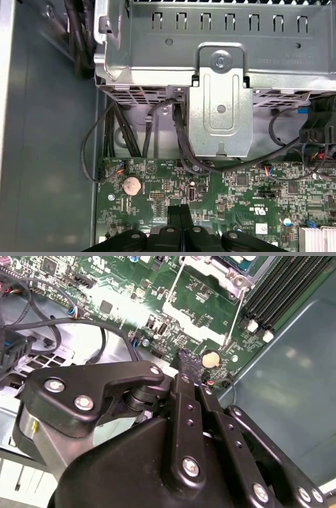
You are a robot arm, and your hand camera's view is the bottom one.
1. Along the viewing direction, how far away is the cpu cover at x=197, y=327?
217 millimeters
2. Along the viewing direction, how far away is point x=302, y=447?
140 millimeters
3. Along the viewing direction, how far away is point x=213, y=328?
217 millimeters
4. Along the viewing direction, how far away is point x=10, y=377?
190 millimeters
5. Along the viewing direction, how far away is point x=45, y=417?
68 millimeters
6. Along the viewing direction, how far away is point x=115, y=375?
94 millimeters
